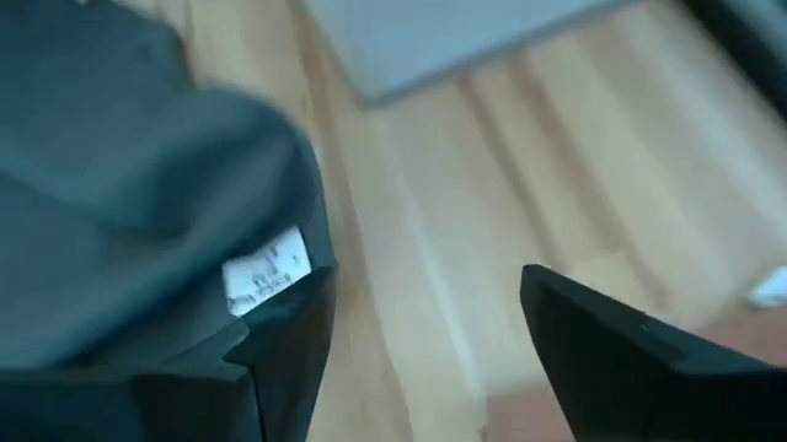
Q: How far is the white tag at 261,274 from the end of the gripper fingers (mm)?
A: 172 mm
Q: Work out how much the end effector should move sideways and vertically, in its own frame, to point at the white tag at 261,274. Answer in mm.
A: left by 94 mm, down by 65 mm
